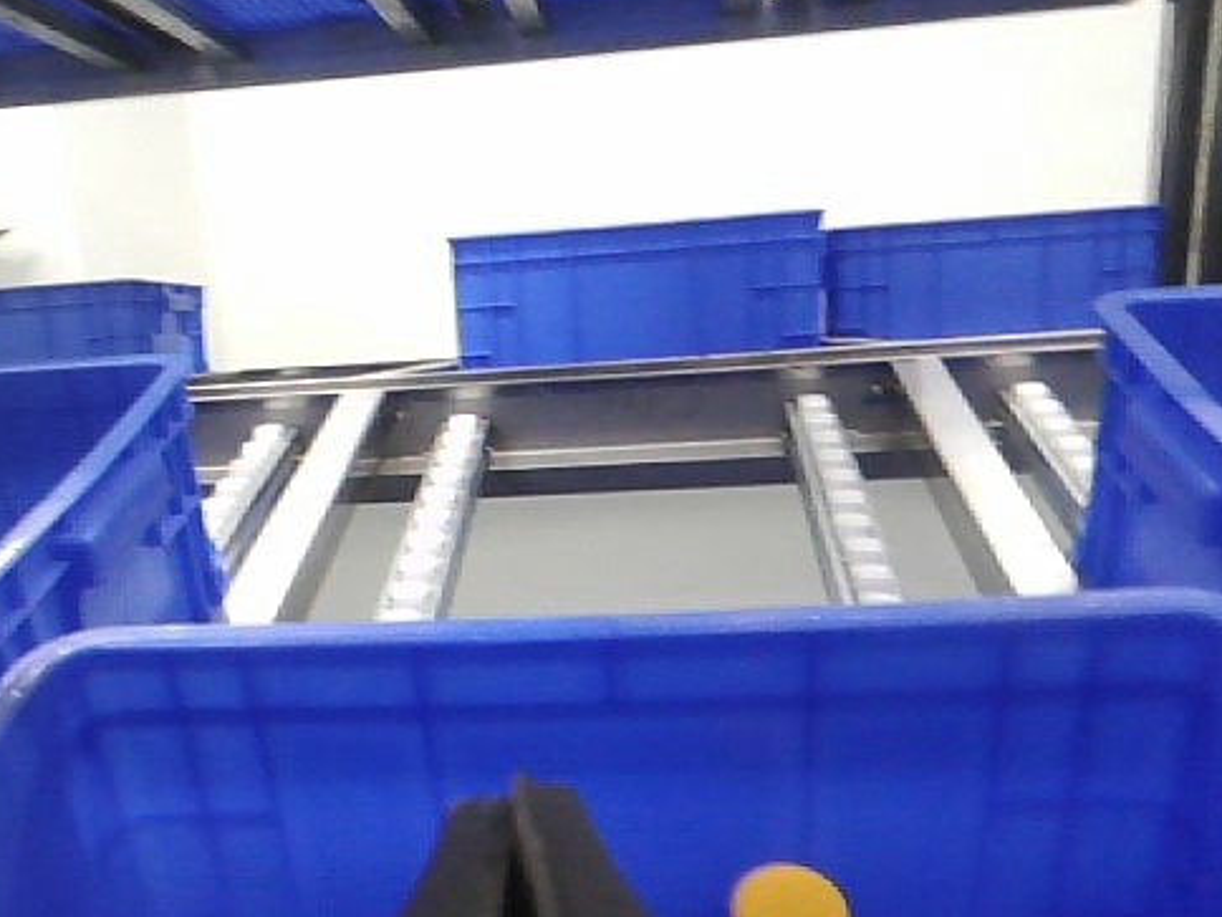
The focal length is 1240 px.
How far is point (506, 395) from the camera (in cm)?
111.2
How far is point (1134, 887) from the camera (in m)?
0.469
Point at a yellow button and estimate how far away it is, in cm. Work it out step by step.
Pixel: (791, 915)
Edge pixels: (730, 911), (849, 911)
Size in pixels = 849 - 730 = 119 px
Physical size: about 3.9 cm
Distance = focal length * physical size / size in pixels = 1240 * 3.9 / 119 = 40.6 cm
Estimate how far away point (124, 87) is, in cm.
204.3
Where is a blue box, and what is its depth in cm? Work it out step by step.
Pixel: (725, 284)
Edge pixels: (457, 305), (819, 278)
Size in pixels = sqrt((819 - 457)^2 + (305 - 278)^2) = 363 px
Physical size: about 42.2 cm
Distance = focal length * physical size / size in pixels = 1240 * 42.2 / 363 = 144.2 cm
